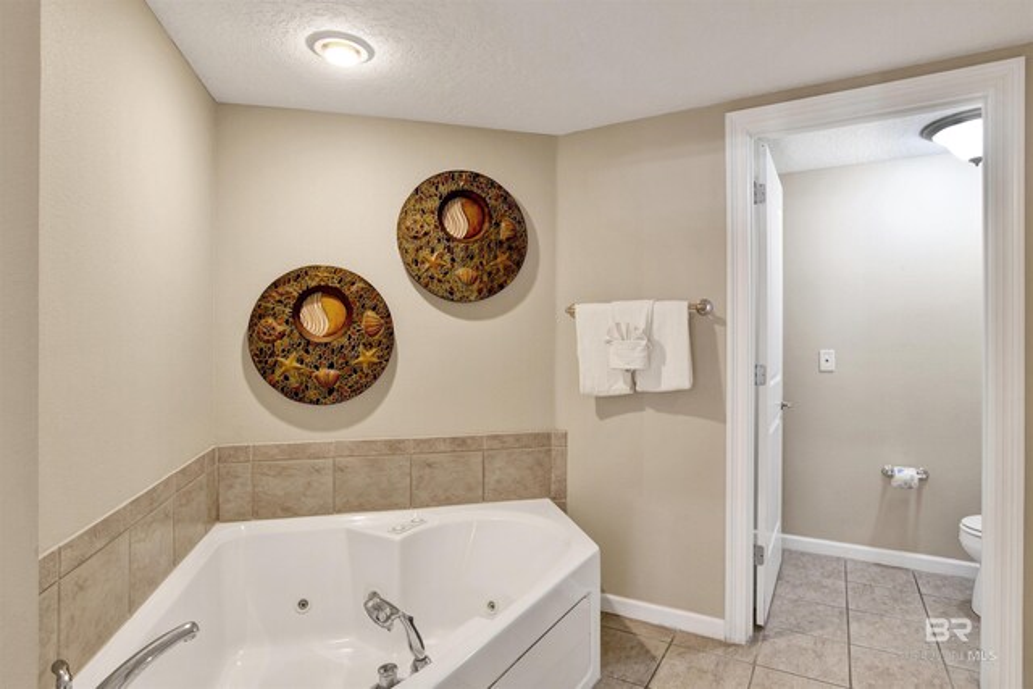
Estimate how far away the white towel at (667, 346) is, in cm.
225.2
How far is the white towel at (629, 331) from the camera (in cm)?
228.1
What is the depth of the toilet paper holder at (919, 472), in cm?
291.8
